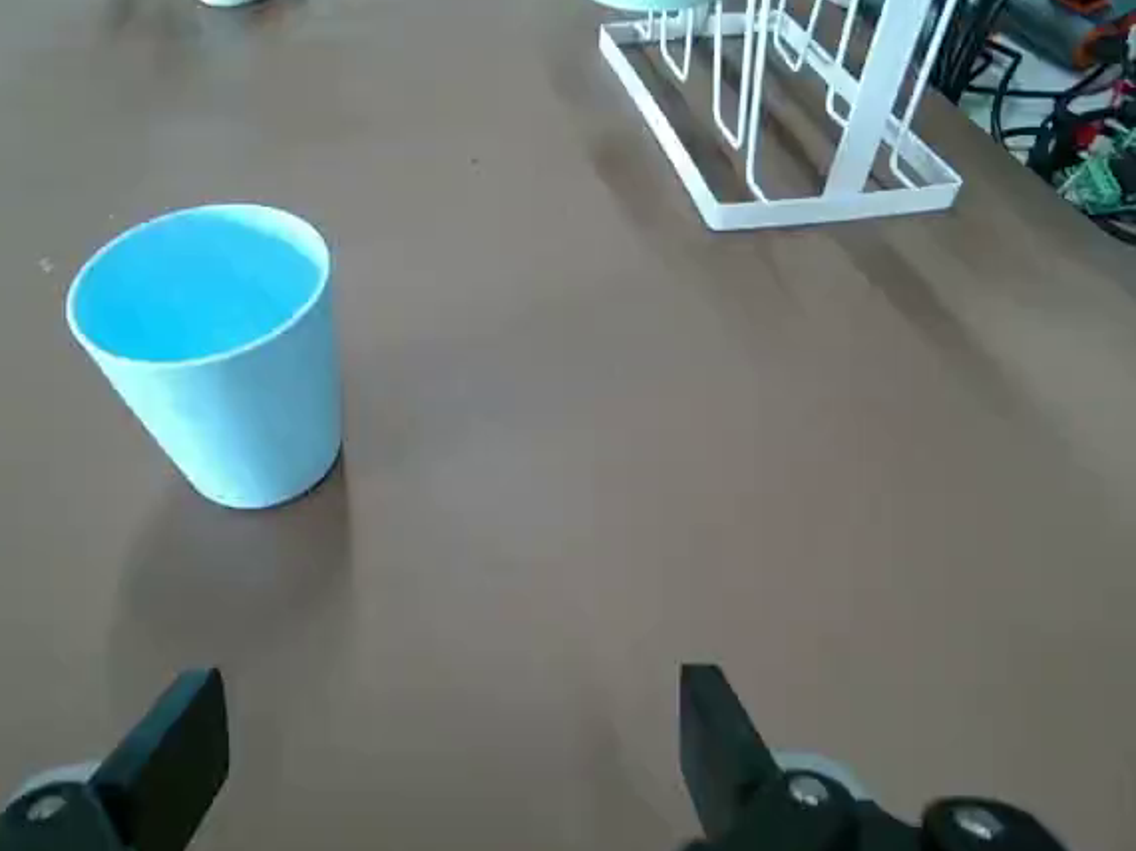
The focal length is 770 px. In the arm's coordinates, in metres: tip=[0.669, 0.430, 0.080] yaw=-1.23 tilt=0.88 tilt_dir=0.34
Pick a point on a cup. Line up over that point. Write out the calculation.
Cup: pixel (201, 313)
Going straight down, the gripper lands at: (474, 786)
Offset right in the picture ≈ -0.096 m
Offset up in the picture ≈ 0.142 m
Picture right, in the arm's axes = (cos(yaw), sin(yaw)) = (cos(-1.23), sin(-1.23)) = (0.334, -0.942)
Picture up, in the arm's axes = (-sin(yaw), cos(yaw)) = (0.942, 0.334)
Move = offset right × picture right + offset up × picture up = -0.096 × (0.334, -0.942) + 0.142 × (0.942, 0.334) = (0.102, 0.138) m
New position = tip + move = (0.669, 0.430) + (0.102, 0.138) = (0.771, 0.568) m
Length of the move = √(0.102² + 0.138²) = 0.172 m
Lined up already (within 0.02 m)? 0.172 ≥ 0.02, so no
